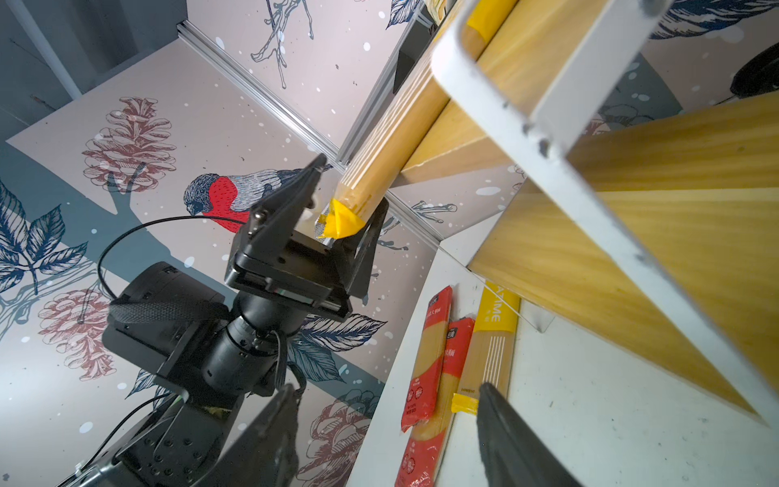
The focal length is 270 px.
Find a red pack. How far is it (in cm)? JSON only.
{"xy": [423, 388], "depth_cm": 49.1}
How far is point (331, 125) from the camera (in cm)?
80.0
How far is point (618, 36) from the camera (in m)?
0.056
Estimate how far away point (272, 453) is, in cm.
7.4
